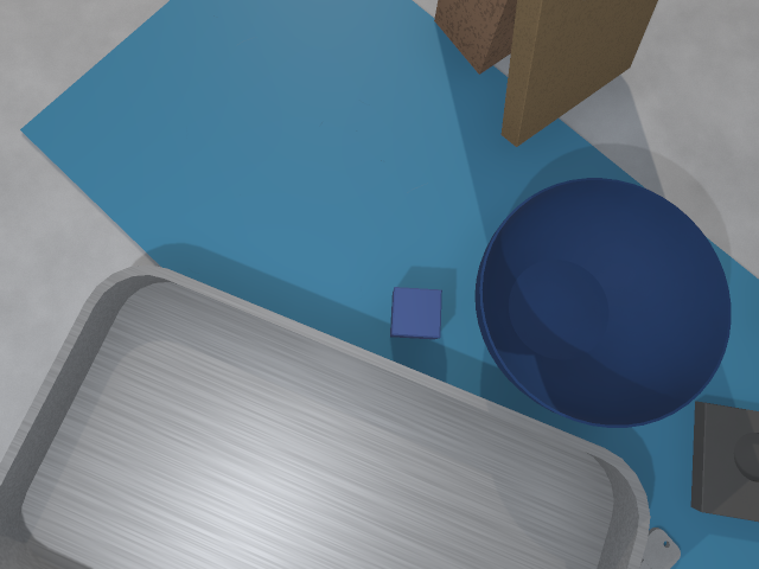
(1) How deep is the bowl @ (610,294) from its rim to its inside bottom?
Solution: 60 mm
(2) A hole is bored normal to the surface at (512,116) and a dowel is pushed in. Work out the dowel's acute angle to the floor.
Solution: 0 deg
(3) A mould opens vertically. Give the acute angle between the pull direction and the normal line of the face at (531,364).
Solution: 42 deg
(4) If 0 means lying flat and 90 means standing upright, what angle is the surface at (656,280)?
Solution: 54 deg
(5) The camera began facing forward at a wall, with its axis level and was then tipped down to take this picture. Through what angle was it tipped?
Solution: 81 deg
